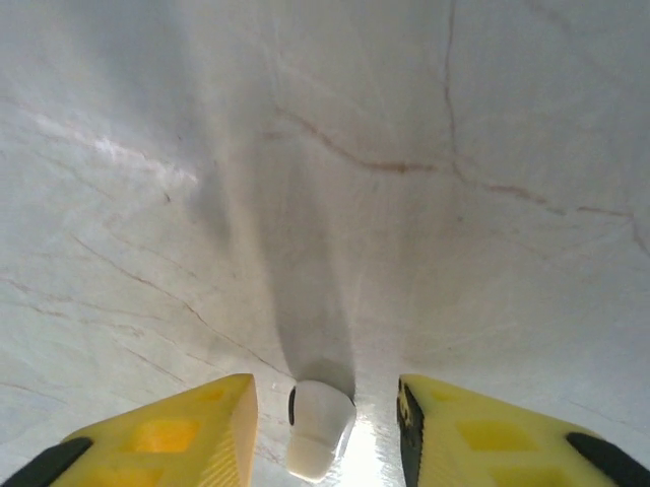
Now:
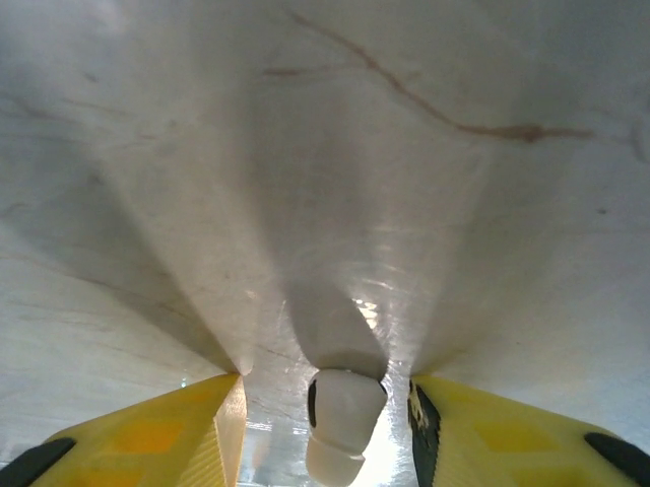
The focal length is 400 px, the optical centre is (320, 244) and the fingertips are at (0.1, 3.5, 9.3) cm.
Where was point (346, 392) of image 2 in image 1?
[321, 395]
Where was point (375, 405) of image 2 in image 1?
[344, 409]
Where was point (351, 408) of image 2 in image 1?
[326, 409]
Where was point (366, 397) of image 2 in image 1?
[336, 400]
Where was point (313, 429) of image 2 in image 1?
[292, 429]
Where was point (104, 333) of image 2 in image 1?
[137, 337]
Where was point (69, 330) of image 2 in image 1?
[111, 334]
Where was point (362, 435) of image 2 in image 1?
[335, 434]
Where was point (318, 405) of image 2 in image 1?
[297, 407]
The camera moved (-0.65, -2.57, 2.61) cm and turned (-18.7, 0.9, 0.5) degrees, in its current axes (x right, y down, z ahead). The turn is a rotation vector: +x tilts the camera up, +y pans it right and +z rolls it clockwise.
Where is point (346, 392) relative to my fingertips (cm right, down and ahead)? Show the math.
Match in image 1: (321, 395)
Lens distortion: small
Corrected for the turn = (321, 395) rotated by (18.7, -0.9, -0.5) degrees = (315, 258)
Disparity in y = 258 - 392 = -134 px
Pixels from centre = 258 - 244 = 14 px
Depth = (focal length * move down - pixels from centre * move ahead) / disparity = (400 * (-2.57) - 14 * 2.61) / (-134) = (-1028 - 36.54) / (-134) = -1064.54 / (-134) = 7.9 cm
Right of the camera = (x - centre x) * depth / focal length = (346 - 320) * 7.9 / 400 = 0.5 cm
Down from the camera = (y - centre y) * depth / focal length = (392 - 244) * 7.9 / 400 = 2.9 cm
Offset = (right, down, depth) - fingertips = (0.5, 2.9, 7.9) - (0.1, 3.5, 9.3) = (0.4, -0.6, -1.4) cm
Between the fingers? maybe
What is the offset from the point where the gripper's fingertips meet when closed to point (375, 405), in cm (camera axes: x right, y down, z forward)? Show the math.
Match in image 1: (344, 409)
Lens distortion: small
Corrected for the turn = (344, 409) rotated by (18.7, -0.9, -0.5) degrees = (337, 270)
Disparity in y = 270 - 405 = -135 px
Pixels from centre = 270 - 244 = 26 px
Depth = (focal length * move down - pixels from centre * move ahead) / disparity = (400 * (-2.57) - 26 * 2.61) / (-135) = (-1028 - 67.86) / (-135) = -1095.86 / (-135) = 8.1 cm
Right of the camera = (x - centre x) * depth / focal length = (375 - 320) * 8.1 / 400 = 1.1 cm
Down from the camera = (y - centre y) * depth / focal length = (405 - 244) * 8.1 / 400 = 3.3 cm
Offset = (right, down, depth) - fingertips = (1.1, 3.3, 8.1) - (0.1, 3.5, 9.3) = (1.0, -0.2, -1.2) cm
Between the fingers? yes
